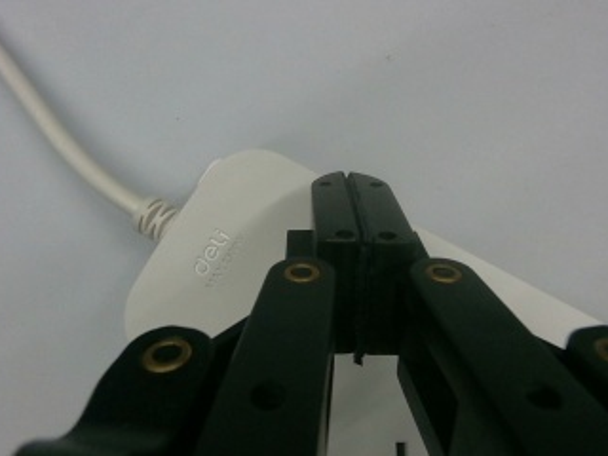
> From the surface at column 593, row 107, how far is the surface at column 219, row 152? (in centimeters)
14 cm.
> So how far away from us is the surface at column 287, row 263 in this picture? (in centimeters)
8 cm.
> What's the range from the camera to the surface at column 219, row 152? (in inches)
6 in.
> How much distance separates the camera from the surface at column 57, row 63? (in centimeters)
18 cm.
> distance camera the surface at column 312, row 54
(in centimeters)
17 cm.
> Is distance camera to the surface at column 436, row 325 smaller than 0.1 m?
Yes.
